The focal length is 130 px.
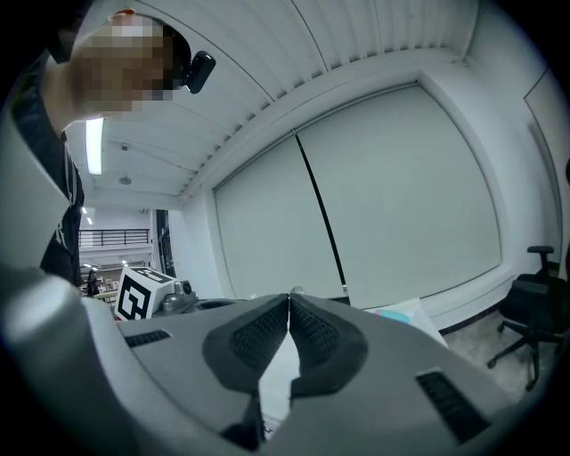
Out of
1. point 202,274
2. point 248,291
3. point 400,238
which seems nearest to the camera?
point 400,238

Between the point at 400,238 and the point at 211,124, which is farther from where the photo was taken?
the point at 211,124

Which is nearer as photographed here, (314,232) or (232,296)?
(314,232)

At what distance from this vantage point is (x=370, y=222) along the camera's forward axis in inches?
45.51

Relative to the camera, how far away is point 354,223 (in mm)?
1227

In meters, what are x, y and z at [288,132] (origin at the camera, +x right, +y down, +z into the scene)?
(0.006, -1.266, 1.554)

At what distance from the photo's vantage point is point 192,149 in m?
1.639

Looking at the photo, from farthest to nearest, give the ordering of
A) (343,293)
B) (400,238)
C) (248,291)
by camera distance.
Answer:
(248,291), (343,293), (400,238)

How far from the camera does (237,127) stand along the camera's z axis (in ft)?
5.209

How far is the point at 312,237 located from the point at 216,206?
189.3cm

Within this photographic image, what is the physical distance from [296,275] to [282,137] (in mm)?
1785

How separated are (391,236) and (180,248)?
4.162 metres

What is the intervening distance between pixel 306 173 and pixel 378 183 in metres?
0.775

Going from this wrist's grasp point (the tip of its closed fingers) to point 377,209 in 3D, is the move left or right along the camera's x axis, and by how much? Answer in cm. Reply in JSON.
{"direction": "right", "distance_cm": 84.7}

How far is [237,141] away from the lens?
1624 mm

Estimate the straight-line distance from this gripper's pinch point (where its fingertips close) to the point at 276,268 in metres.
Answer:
1.664

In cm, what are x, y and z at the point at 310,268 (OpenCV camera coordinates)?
(25.7, 45.8, 147.1)

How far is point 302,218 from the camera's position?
59.46 inches

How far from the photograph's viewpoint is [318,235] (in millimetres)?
1424

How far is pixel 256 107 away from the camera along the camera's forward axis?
1.355 metres

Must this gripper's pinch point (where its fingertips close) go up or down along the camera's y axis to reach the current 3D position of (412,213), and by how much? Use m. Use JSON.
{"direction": "up", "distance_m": 0.187}

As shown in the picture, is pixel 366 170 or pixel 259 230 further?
pixel 259 230

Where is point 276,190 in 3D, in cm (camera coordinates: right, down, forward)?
(-14.2, -48.5, 167.4)

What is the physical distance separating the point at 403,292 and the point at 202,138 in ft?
10.101

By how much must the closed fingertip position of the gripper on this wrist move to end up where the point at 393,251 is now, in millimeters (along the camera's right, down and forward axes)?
(982, 165, 940)

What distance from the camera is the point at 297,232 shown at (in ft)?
5.076

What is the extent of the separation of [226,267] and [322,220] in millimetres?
1830
